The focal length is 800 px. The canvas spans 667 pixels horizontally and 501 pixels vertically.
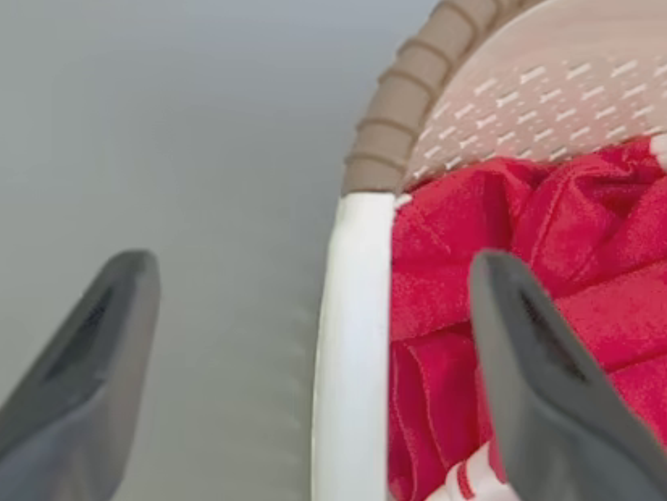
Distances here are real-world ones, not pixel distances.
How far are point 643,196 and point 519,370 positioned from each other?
11.0 cm

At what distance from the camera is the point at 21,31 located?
0.895 feet

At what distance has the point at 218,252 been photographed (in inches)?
9.95

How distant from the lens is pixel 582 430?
0.086 m

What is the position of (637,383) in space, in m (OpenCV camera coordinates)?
(0.065, 0.029, 0.174)

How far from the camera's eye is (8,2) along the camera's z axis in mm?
274

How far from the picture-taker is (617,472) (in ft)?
0.267

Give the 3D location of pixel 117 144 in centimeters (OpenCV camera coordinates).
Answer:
(-7.4, -3.6, 26.5)

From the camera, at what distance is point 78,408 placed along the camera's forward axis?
0.080m

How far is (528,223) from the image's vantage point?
0.191m

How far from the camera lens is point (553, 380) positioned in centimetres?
9.2

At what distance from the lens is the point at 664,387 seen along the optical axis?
17.3 cm

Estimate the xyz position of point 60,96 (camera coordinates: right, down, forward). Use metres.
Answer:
(-0.096, -0.054, 0.270)
